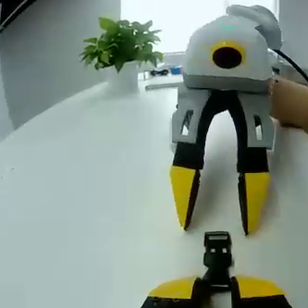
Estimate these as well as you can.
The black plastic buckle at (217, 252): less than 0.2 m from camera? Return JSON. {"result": true}
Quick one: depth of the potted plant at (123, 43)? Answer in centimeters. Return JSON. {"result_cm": 72.3}
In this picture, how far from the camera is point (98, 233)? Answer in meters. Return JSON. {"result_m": 0.177}
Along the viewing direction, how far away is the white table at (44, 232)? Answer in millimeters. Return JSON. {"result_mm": 193}
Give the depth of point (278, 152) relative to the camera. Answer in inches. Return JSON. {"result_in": 9.3}
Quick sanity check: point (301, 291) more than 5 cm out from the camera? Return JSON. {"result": true}
